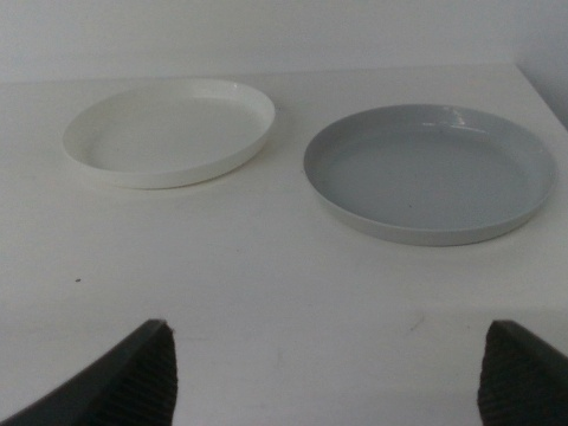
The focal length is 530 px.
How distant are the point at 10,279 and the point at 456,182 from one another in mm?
324

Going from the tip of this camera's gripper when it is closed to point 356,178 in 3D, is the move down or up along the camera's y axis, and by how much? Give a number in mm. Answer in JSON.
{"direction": "up", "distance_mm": 61}

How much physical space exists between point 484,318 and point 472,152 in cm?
19.0

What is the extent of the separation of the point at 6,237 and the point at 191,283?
155 mm

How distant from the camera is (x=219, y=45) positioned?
0.60m

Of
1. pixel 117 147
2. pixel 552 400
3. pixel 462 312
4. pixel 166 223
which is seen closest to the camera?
pixel 552 400

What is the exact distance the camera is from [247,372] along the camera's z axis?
0.28 metres

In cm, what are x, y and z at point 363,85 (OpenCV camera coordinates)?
(8.7, -13.8, 58.1)

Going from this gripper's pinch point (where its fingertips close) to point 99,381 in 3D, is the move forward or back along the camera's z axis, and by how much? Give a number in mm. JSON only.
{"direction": "back", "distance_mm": 31}

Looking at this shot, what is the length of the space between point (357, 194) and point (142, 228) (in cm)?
16.3

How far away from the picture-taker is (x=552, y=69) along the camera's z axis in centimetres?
60.2

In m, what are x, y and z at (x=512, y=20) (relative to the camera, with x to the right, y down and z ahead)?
(0.246, -0.207, 0.574)

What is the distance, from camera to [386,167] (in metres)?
0.44

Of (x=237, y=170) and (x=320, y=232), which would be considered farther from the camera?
(x=237, y=170)

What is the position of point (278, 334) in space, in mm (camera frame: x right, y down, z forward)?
(-3, 68, 300)

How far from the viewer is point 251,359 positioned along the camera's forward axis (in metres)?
0.29

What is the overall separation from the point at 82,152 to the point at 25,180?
56 mm

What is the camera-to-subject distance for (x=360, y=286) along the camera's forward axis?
327mm

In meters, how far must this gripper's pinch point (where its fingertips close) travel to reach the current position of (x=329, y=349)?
0.18

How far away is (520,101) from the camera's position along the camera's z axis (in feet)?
1.70

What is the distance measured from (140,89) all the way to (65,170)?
135 millimetres

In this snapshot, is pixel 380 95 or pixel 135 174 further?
pixel 380 95

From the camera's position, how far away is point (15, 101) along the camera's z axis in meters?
0.61

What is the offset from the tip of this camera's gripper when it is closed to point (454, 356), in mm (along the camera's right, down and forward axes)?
(80, 42, 159)

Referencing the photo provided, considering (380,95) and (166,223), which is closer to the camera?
(166,223)

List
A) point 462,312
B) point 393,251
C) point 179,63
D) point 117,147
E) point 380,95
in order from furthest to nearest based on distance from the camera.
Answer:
point 179,63 > point 380,95 > point 117,147 > point 393,251 > point 462,312

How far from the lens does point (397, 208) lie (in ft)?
1.28
